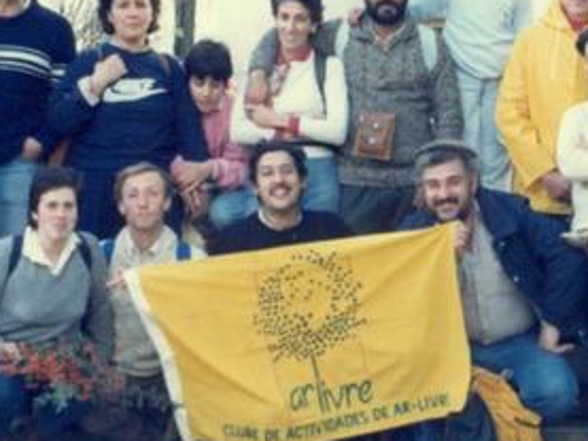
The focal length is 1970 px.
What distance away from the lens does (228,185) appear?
314 inches

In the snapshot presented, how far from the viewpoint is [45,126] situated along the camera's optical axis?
7.92 metres

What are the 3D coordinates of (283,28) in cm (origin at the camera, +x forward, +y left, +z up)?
(802, 4, 78)

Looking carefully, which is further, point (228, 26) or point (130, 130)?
point (228, 26)

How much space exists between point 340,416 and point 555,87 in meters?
1.59

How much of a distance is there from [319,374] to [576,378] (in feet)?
3.29

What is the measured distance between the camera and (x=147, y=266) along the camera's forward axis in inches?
290

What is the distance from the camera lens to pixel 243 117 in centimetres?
801

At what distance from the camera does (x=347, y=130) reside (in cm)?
795

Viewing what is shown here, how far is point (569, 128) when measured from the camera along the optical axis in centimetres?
755

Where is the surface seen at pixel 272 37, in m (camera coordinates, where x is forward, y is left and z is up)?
(8.13, 0.09, 0.76)

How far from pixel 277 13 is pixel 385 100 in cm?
57

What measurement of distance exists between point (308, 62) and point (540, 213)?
3.75 ft

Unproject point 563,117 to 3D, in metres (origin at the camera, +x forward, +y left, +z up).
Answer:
(7.65, -1.05, 0.40)

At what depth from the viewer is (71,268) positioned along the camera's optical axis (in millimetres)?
7366

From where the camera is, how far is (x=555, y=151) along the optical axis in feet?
25.6

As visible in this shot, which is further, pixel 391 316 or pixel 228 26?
pixel 228 26

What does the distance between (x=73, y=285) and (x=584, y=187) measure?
1984 mm

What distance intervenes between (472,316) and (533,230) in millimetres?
409

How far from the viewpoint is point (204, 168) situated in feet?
25.9

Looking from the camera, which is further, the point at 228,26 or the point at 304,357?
the point at 228,26
